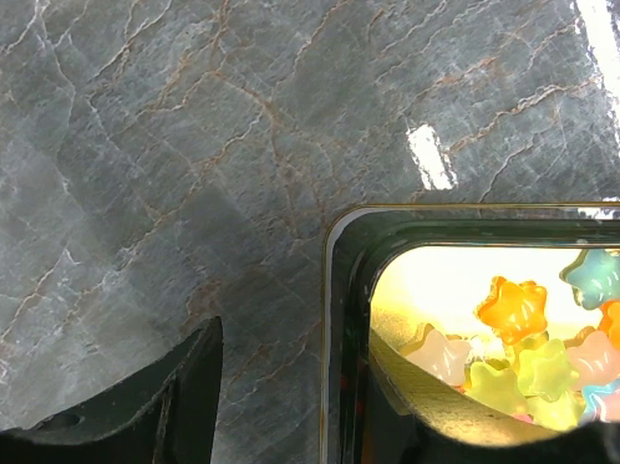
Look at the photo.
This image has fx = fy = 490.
the candies seen at (529, 342) observed depth (mm):
157
the candies seen at (529, 342) offset from gripper (L/R) (mm):
right by 80
